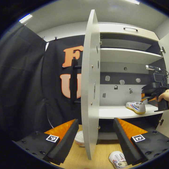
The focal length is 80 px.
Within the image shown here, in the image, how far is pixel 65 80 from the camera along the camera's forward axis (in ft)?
2.962

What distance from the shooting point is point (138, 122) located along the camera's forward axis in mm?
463

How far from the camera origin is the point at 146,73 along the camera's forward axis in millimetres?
557

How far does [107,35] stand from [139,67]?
0.458m

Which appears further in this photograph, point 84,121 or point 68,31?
point 68,31

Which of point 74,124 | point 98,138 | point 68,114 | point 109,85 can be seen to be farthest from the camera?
point 68,114

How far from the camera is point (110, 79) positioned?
2.093ft

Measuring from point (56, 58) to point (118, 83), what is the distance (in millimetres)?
891

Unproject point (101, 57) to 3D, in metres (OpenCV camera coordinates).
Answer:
(0.132, -0.247, 0.564)

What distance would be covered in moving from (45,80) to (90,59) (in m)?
0.999

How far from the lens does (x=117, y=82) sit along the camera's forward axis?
0.626 meters

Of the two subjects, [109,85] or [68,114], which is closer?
[109,85]

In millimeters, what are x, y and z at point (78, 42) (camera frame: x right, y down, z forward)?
(-107, -682, 921)

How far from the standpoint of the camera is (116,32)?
1.328 ft

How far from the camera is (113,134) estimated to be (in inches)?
15.45

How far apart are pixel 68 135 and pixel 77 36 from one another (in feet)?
4.193

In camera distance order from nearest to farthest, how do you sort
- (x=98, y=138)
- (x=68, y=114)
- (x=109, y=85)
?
(x=98, y=138) → (x=109, y=85) → (x=68, y=114)

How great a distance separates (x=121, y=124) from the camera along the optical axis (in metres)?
0.103

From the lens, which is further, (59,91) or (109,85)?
(59,91)

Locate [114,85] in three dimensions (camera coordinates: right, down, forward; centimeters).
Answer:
(26.4, 1.3, 63.2)

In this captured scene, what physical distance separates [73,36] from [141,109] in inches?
51.56

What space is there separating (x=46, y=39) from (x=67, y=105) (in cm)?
164.8

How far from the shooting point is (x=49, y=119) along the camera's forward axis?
36.96 inches
